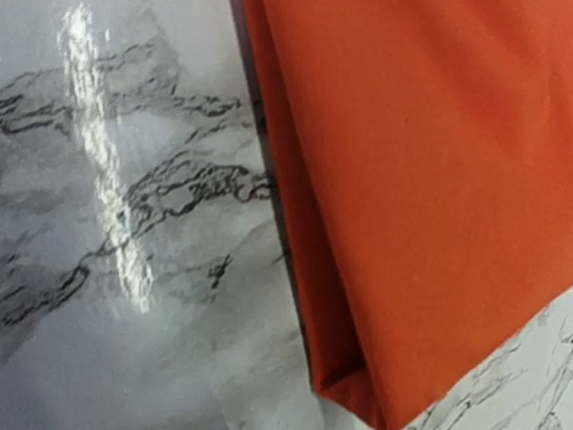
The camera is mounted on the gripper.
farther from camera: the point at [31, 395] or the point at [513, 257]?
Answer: point at [513, 257]
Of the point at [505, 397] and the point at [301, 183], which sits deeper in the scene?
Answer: point at [505, 397]
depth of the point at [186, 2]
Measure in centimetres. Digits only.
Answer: 9.3
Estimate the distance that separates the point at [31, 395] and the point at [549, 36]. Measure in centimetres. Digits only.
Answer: 19.5
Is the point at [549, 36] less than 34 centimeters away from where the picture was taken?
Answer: yes
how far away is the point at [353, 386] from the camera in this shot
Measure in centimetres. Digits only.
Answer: 11.0
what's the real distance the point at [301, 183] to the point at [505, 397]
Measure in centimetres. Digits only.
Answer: 12.7
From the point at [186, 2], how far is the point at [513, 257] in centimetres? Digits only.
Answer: 11.8
